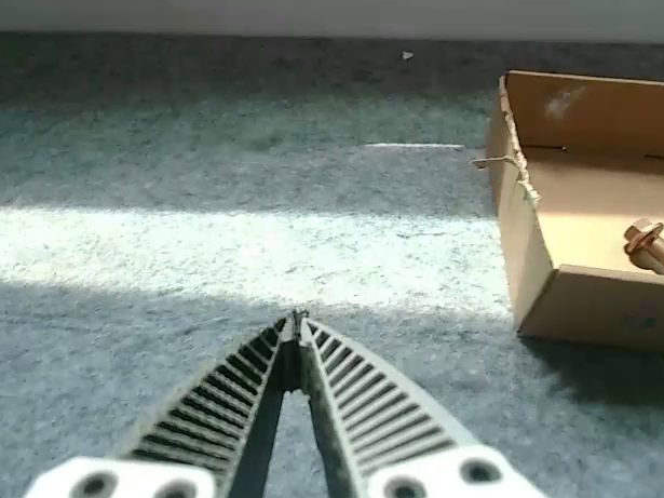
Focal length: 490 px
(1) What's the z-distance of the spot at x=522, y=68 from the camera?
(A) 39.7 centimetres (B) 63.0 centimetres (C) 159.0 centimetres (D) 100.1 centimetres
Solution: A
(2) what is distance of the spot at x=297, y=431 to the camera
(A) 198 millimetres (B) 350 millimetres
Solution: A
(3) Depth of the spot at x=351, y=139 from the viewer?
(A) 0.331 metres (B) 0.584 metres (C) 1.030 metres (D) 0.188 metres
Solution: A
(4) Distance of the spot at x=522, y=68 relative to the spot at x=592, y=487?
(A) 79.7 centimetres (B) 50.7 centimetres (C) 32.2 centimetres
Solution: C
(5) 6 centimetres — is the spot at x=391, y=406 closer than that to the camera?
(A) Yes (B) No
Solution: B
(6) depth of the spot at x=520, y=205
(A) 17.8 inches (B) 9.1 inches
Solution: B
